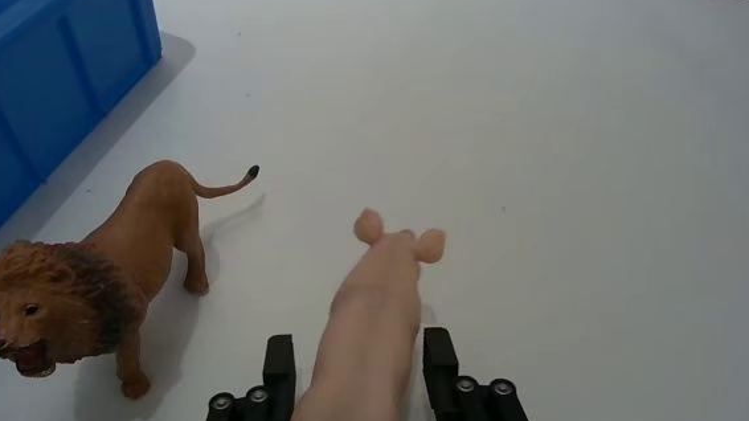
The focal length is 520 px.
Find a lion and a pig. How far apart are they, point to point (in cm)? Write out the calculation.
Lion: at (110, 272), depth ≈ 13.8 cm
Pig: at (373, 311), depth ≈ 15.8 cm
Offset across the image ≈ 7.2 cm
Depth offset = 15.8 - 13.8 = 2.0 cm
Distance = √(offset across the image² + depth offset²) = √(7.2² + 2.0²) = 7.5 cm
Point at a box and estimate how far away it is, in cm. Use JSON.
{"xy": [44, 32], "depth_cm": 19.6}
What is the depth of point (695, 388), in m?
0.19
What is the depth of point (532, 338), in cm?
19.8
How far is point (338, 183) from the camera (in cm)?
23.9
